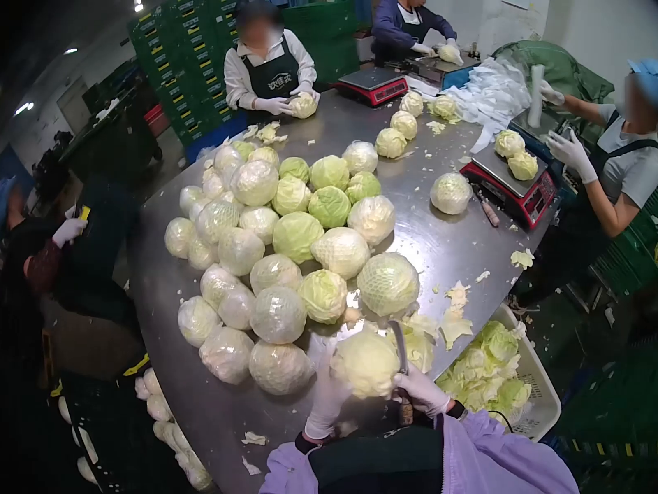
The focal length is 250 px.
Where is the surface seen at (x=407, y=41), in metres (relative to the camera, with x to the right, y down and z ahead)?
(0.404, -1.148, 1.007)

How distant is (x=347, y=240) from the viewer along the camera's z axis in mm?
594

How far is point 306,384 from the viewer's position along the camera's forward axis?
19.58 inches

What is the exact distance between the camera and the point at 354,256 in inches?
23.22

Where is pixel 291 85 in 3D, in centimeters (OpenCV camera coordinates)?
(-21.4, -83.0, 110.8)

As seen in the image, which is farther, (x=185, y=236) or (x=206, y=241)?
(x=185, y=236)

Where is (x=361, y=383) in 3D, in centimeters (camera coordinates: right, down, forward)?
(4.5, 20.5, 33.8)

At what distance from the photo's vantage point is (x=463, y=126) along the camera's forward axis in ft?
3.197

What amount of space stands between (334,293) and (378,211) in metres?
0.229

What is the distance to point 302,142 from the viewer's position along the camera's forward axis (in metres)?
1.172

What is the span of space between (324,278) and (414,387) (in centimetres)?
30.1

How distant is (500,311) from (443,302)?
1.303 feet

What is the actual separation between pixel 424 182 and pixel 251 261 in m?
0.603

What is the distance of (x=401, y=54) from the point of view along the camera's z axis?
1.090 m

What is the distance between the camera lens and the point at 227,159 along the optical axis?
795 mm

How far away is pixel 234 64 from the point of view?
0.934 meters

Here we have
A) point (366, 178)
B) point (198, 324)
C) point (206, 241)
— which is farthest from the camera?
point (366, 178)

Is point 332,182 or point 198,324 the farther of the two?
point 332,182

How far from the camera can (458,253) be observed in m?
0.656

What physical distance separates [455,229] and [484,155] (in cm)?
29.7

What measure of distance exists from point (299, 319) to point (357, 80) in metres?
1.151

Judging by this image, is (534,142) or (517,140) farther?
(534,142)

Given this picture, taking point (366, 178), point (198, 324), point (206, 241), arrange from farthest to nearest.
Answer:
point (366, 178) > point (206, 241) > point (198, 324)
